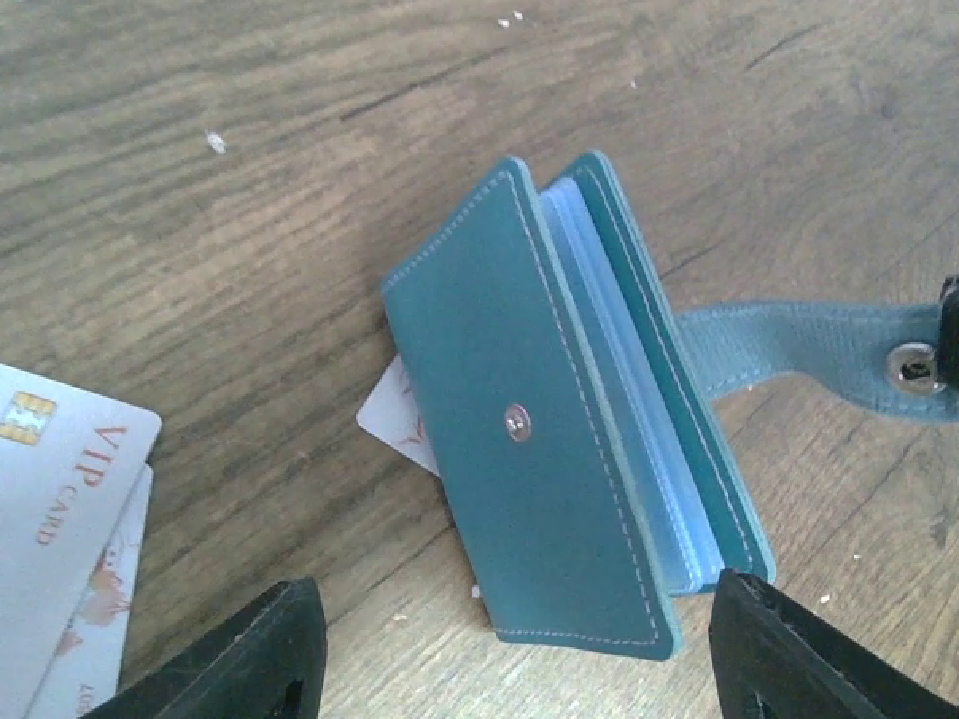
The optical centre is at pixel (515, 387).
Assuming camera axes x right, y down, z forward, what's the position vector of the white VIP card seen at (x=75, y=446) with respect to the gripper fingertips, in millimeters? (-107, -20, 54)
